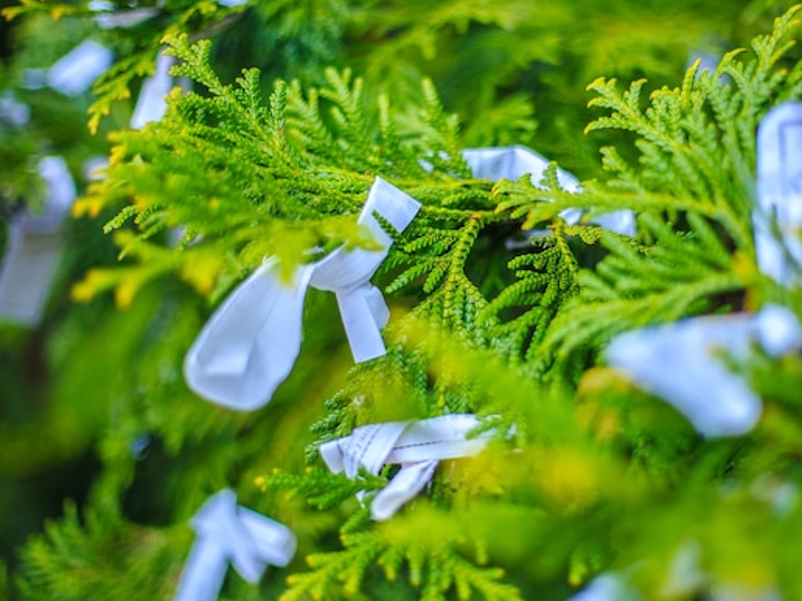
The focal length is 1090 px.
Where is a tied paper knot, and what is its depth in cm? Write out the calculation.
Location: (277, 312)
Edges: (193, 390), (417, 210)
Apparent size = sqrt((417 - 193)**2 + (390 - 210)**2) = 287 px
Actual size ~ 8.9 cm
Depth = focal length * actual size / apparent size = 1090 * 8.9 / 287 = 33.8 cm
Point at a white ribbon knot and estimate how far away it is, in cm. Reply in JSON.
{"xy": [773, 326], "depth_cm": 28.6}
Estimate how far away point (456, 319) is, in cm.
37.6
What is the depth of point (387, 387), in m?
0.38
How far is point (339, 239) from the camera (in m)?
0.34
